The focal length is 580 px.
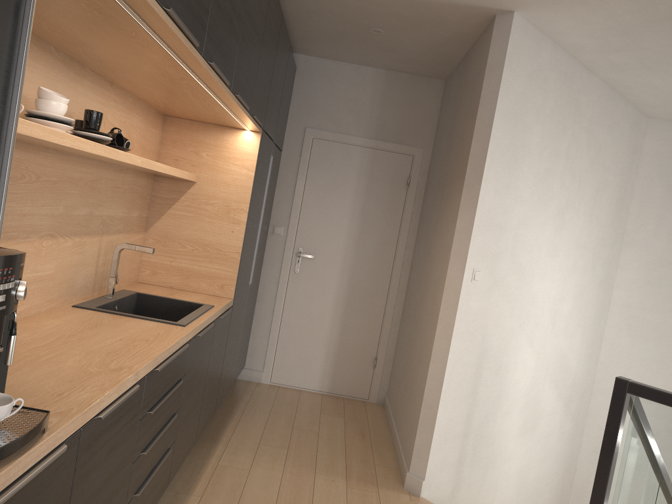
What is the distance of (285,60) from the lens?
398cm

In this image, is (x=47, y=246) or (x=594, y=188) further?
(x=594, y=188)

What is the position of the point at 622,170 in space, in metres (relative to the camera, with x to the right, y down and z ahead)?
(2.22, -0.63, 4.51)

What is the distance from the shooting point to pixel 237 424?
382cm

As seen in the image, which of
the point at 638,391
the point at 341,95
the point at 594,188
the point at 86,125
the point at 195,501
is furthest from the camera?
the point at 341,95

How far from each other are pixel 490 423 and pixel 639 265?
2107 millimetres

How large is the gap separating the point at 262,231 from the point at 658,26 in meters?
2.78

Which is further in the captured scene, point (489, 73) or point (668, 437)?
point (489, 73)

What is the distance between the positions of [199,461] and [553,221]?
2.64m

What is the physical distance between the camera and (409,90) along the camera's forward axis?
15.4 feet

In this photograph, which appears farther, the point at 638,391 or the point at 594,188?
the point at 594,188

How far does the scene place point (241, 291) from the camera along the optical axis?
3.82 metres

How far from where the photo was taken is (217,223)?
3536mm

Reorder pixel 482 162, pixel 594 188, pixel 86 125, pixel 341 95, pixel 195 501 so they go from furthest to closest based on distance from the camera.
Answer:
1. pixel 341 95
2. pixel 594 188
3. pixel 482 162
4. pixel 195 501
5. pixel 86 125

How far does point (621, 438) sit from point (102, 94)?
2731 mm

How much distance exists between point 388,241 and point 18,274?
3.69m

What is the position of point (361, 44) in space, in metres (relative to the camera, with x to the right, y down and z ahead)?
(0.18, -1.48, 4.16)

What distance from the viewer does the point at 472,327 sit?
10.9 feet

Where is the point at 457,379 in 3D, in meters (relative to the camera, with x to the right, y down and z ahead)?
(0.69, 0.73, 3.31)

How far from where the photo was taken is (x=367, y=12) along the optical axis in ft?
11.5

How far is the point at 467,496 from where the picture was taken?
143 inches

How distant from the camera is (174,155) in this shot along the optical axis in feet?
11.5

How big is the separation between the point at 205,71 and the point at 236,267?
165cm
